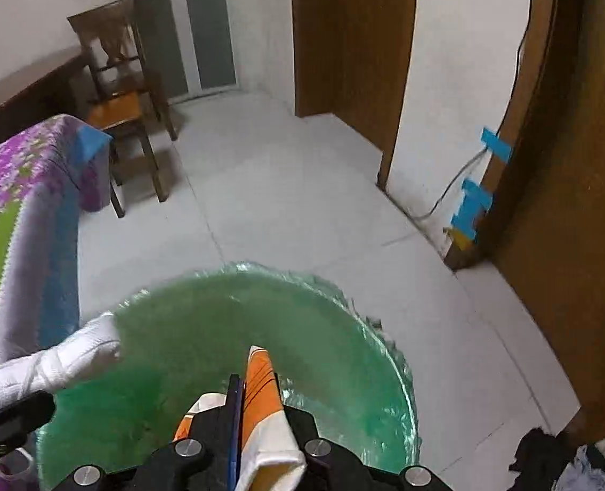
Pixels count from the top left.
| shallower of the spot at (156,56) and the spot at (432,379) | spot at (432,379) |
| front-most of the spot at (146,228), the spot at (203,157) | spot at (146,228) |
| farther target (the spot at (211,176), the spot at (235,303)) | spot at (211,176) |
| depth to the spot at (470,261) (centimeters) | 116 |
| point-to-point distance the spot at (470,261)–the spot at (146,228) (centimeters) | 132 |
